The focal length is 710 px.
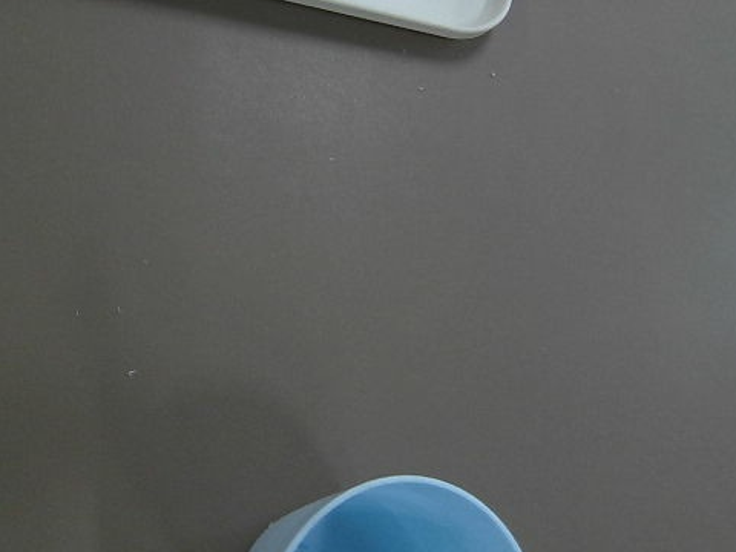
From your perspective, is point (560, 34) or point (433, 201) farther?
point (560, 34)

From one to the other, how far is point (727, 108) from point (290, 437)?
30.9 centimetres

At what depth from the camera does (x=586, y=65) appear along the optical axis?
369 millimetres

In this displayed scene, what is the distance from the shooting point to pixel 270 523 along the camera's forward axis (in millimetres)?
254

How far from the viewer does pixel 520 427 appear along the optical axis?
30.0cm

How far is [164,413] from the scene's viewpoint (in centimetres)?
25.1

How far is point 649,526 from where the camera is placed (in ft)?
1.014

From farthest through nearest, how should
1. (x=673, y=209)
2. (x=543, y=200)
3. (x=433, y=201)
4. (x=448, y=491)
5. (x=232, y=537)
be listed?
1. (x=673, y=209)
2. (x=543, y=200)
3. (x=433, y=201)
4. (x=232, y=537)
5. (x=448, y=491)

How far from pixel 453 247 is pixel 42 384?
170 mm

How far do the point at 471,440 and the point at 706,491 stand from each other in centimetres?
11.9

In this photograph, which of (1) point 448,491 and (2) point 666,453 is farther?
(2) point 666,453

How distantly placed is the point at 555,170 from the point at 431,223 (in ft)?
0.250

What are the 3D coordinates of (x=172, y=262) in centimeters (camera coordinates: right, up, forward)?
(-7.3, 0.5, 26.6)

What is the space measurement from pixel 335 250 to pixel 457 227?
5.9 cm

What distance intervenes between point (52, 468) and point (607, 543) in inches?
8.57

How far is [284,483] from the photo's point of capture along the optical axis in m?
0.259

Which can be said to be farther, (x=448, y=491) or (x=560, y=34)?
(x=560, y=34)

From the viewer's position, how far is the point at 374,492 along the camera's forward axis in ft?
0.679

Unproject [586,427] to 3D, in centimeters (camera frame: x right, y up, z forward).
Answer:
(9.4, -6.5, 31.1)

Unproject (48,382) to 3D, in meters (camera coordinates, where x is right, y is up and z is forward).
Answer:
(-0.107, -0.036, 0.241)

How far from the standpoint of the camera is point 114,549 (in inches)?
9.26

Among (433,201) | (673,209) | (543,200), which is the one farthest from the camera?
(673,209)

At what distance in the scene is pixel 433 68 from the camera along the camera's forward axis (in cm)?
33.3
